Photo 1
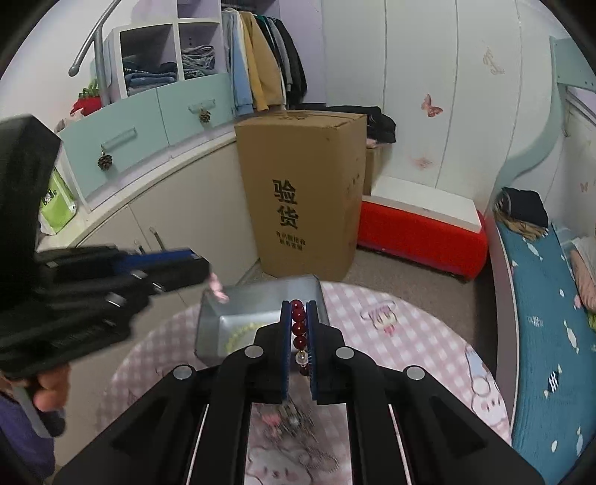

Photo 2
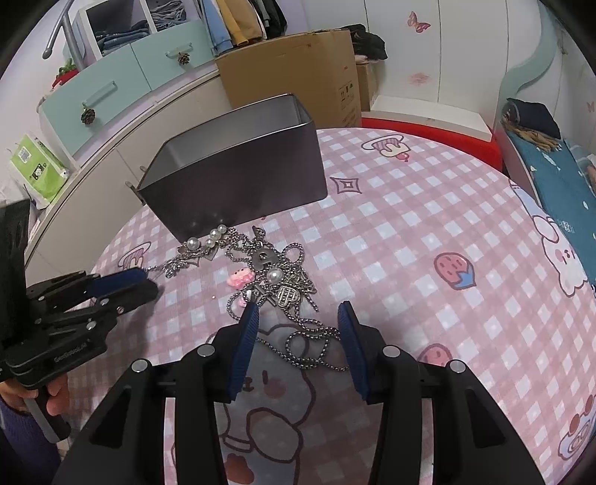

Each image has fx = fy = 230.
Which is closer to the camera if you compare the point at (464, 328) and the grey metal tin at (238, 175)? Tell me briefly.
Going with the point at (464, 328).
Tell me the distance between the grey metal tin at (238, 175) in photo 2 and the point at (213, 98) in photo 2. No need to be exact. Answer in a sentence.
It's about 831 millimetres.
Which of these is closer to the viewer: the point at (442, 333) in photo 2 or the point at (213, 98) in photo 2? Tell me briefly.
the point at (442, 333) in photo 2
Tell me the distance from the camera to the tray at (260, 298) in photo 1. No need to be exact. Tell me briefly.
Looks like 291 millimetres.
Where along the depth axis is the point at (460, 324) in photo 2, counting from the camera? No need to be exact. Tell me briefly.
Maybe 105 millimetres.
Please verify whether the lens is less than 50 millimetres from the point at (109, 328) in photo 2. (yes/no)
no
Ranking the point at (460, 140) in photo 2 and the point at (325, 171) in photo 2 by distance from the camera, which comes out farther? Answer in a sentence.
My answer is the point at (460, 140) in photo 2.
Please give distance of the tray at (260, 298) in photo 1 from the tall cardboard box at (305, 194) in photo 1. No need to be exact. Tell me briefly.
Looks like 620 millimetres.
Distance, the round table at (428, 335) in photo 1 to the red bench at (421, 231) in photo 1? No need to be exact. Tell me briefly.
Best guess: 959 millimetres.
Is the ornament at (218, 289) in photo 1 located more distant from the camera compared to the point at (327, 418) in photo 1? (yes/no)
no
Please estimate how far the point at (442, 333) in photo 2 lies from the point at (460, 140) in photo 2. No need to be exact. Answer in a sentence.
It's about 1114 millimetres.
